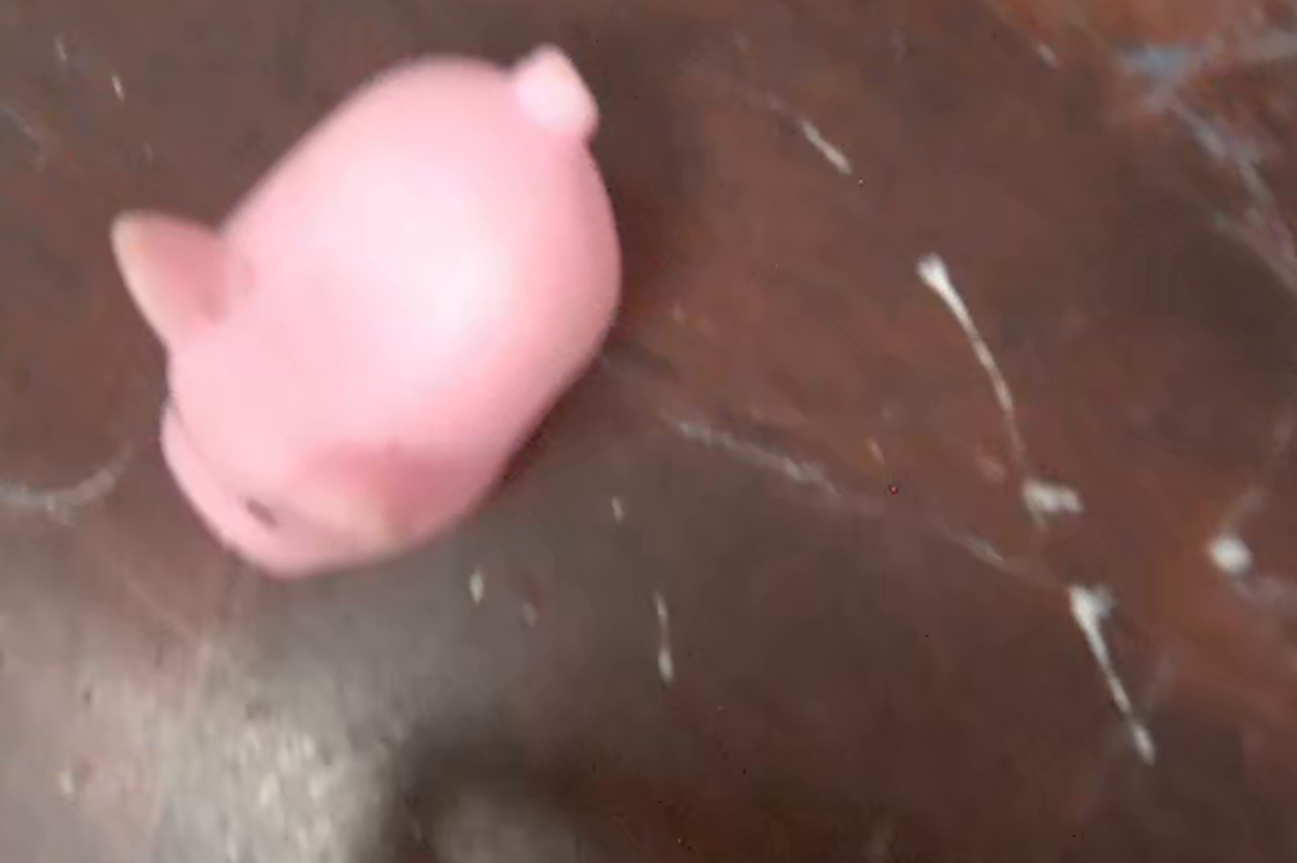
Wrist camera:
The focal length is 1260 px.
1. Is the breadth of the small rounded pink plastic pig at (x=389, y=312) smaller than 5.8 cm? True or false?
true
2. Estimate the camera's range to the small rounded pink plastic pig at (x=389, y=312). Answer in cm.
10.1 cm
